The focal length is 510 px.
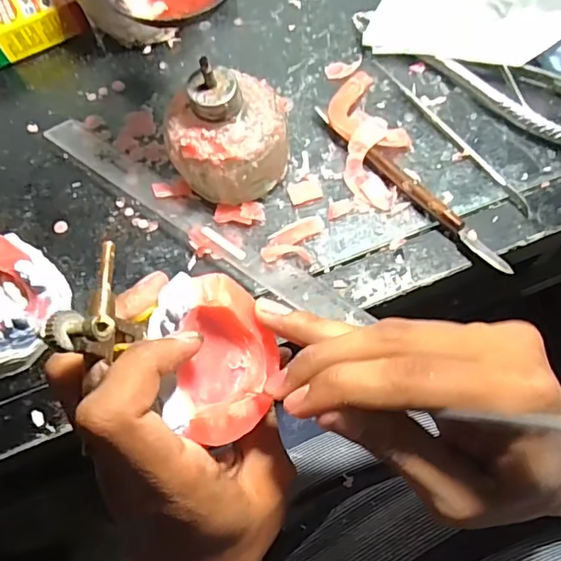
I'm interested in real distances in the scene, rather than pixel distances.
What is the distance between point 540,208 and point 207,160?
0.22m

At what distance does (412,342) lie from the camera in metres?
0.19

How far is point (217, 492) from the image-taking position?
0.20 m

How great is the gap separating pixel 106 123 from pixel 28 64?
0.291 feet

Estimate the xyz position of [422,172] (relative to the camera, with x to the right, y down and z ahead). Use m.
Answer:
(0.097, -0.072, 0.347)

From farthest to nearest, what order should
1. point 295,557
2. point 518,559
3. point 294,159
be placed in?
point 294,159 → point 295,557 → point 518,559

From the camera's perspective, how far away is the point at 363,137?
1.131ft

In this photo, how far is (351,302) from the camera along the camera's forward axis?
12.26 inches

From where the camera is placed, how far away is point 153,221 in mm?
352

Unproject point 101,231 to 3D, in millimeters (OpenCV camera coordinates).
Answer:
(-117, -31, 354)

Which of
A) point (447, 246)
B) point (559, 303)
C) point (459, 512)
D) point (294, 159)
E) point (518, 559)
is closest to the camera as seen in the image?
point (459, 512)

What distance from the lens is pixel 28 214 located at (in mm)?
362

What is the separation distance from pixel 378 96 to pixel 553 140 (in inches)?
4.89

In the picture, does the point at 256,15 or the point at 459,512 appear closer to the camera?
the point at 459,512

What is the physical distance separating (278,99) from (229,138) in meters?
0.04

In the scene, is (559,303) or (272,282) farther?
(559,303)

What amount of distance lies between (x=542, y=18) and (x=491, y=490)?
0.32 metres

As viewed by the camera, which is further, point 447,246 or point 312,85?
point 312,85

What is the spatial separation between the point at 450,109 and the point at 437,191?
0.218 feet

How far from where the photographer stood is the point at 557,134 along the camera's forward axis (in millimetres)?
338

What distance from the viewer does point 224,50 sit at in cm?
40.2

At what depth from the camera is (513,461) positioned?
179 mm

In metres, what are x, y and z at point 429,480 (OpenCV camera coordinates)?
(0.058, 0.078, 0.188)
